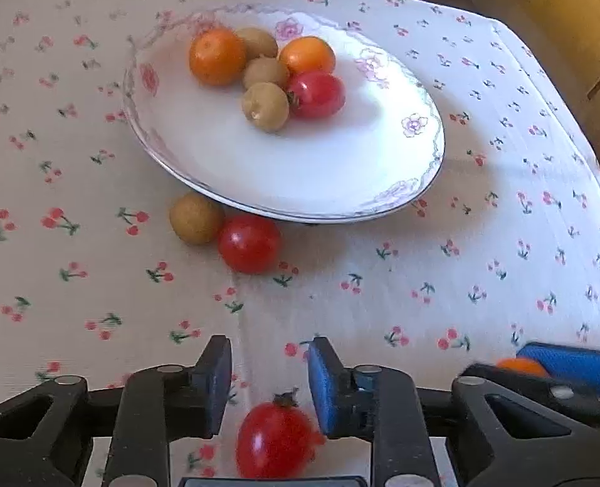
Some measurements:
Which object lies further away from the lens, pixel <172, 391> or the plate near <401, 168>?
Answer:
The plate near <401, 168>
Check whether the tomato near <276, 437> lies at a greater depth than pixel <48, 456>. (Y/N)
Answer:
Y
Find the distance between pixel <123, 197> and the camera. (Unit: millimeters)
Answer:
About 223 mm
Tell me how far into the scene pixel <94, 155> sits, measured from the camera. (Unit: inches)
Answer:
About 9.0 in
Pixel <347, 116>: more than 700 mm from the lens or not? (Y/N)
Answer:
N
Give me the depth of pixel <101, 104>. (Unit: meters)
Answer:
About 0.251 m
